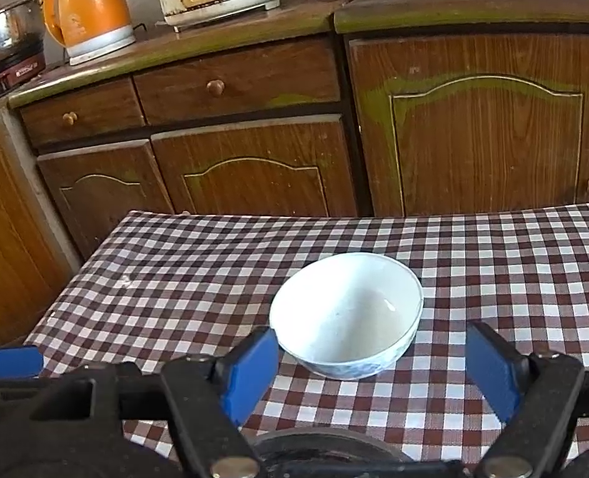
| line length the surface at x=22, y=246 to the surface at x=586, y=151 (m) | 1.214 |
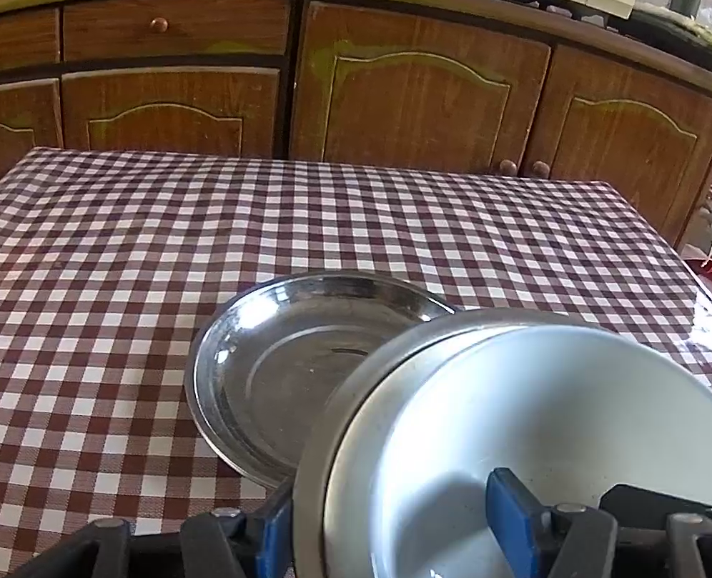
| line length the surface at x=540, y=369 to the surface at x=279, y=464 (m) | 0.200 |
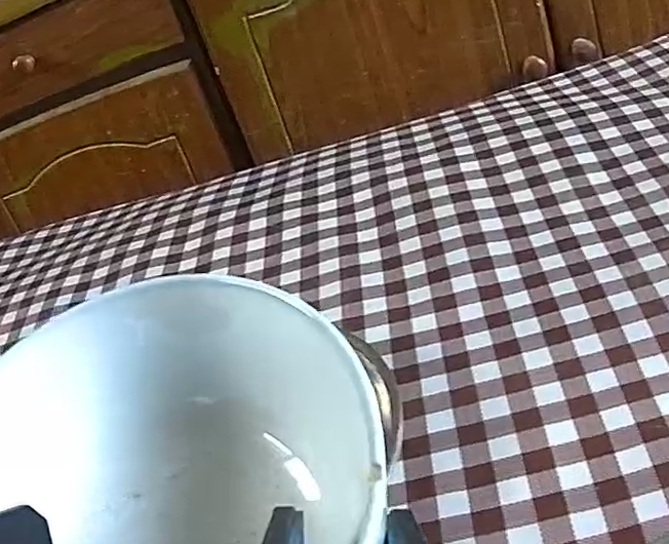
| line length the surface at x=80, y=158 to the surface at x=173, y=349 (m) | 0.818 |
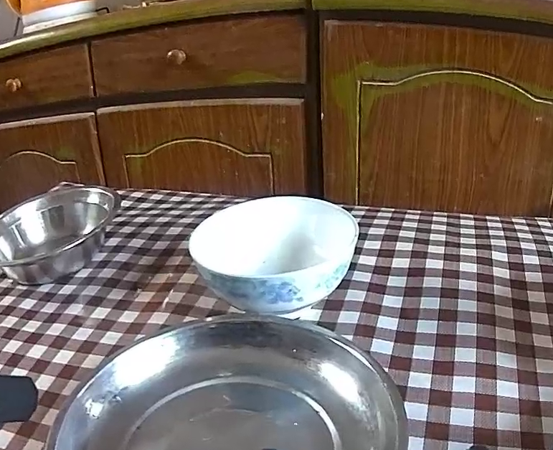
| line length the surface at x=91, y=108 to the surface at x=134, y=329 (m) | 0.565 |
